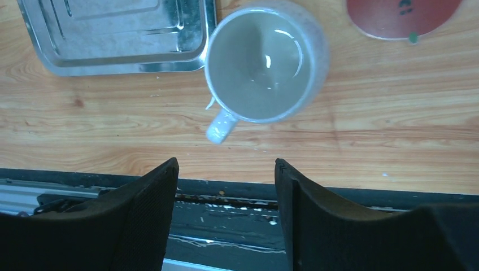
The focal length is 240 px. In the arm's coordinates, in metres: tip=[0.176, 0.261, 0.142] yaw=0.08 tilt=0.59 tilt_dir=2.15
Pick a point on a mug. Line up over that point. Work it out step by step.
Mug: pixel (266, 64)
Spot straight below the gripper: (269, 112)
Offset right in the picture ~ -0.004 m
Offset up in the picture ~ 0.051 m
Picture right, in the arm's axes = (cos(yaw), sin(yaw)) = (cos(0.08), sin(0.08)) = (0.997, 0.080)
Picture up, in the arm's axes = (-sin(yaw), cos(yaw)) = (-0.080, 0.997)
Move = offset right * picture right + offset up * picture up = -0.004 * (0.997, 0.080) + 0.051 * (-0.080, 0.997) = (-0.008, 0.051) m
Goal = tip + move = (0.176, 0.261) + (-0.008, 0.051) = (0.168, 0.312) m
Distance to move = sqrt((-0.008)**2 + 0.051**2) = 0.052 m
Lined up before the move (within 0.02 m)? 0.052 >= 0.02, so no
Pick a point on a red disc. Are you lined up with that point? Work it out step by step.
Red disc: pixel (388, 19)
Spot straight below the gripper: (269, 112)
Offset right in the picture ~ 0.099 m
Offset up in the picture ~ 0.091 m
Picture right, in the arm's axes = (cos(yaw), sin(yaw)) = (cos(0.08), sin(0.08)) = (0.997, 0.080)
Picture up, in the arm's axes = (-sin(yaw), cos(yaw)) = (-0.080, 0.997)
Move = offset right * picture right + offset up * picture up = 0.099 * (0.997, 0.080) + 0.091 * (-0.080, 0.997) = (0.091, 0.099) m
Goal = tip + move = (0.176, 0.261) + (0.091, 0.099) = (0.267, 0.360) m
Distance to move = sqrt(0.091**2 + 0.099**2) = 0.134 m
Lined up (within 0.02 m)? 0.134 >= 0.02, so no
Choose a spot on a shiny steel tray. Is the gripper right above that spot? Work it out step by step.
Shiny steel tray: pixel (107, 36)
Spot straight below the gripper: (269, 112)
Offset right in the picture ~ -0.200 m
Offset up in the picture ~ 0.080 m
Picture right, in the arm's axes = (cos(yaw), sin(yaw)) = (cos(0.08), sin(0.08)) = (0.997, 0.080)
Picture up, in the arm's axes = (-sin(yaw), cos(yaw)) = (-0.080, 0.997)
Move = offset right * picture right + offset up * picture up = -0.200 * (0.997, 0.080) + 0.080 * (-0.080, 0.997) = (-0.206, 0.064) m
Goal = tip + move = (0.176, 0.261) + (-0.206, 0.064) = (-0.030, 0.325) m
Distance to move = sqrt((-0.206)**2 + 0.064**2) = 0.216 m
Lined up (within 0.02 m)? 0.216 >= 0.02, so no
